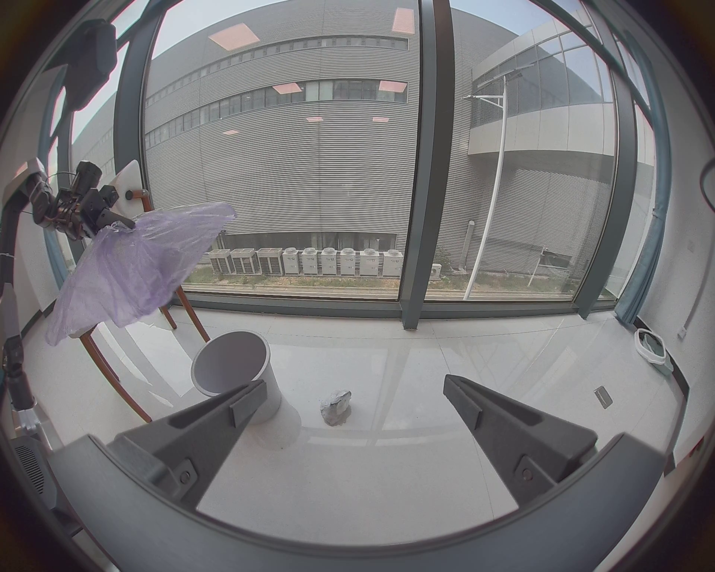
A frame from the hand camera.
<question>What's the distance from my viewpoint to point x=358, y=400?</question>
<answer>59.4 cm.</answer>
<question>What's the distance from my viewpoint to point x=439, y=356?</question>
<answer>74.9 cm.</answer>
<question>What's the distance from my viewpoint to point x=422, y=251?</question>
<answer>70.5 cm.</answer>
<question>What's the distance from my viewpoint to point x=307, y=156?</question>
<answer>67.2 cm.</answer>
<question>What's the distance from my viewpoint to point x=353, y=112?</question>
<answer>57.8 cm.</answer>
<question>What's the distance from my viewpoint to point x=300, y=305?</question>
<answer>96.0 cm.</answer>
